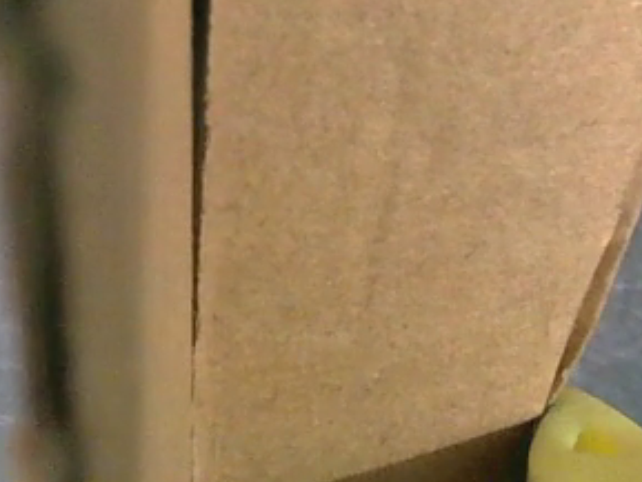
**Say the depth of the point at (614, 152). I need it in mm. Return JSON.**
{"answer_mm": 71}

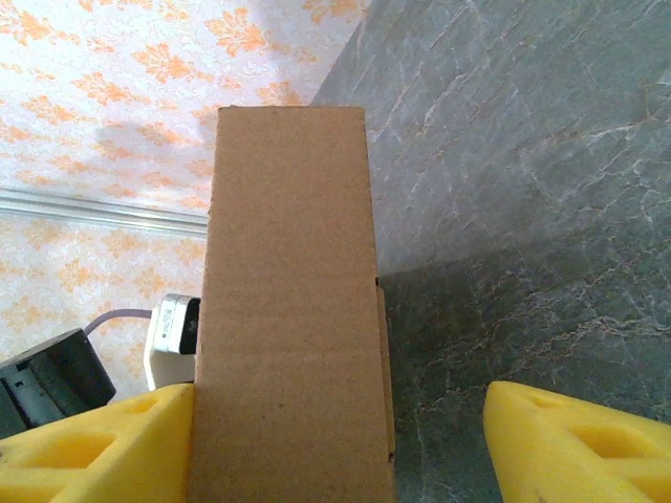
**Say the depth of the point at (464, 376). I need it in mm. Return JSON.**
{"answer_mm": 190}

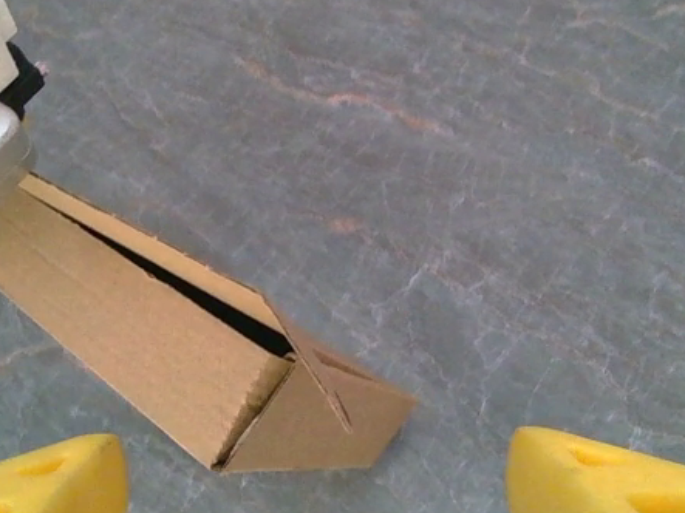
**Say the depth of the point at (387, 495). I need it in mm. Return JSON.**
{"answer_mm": 323}

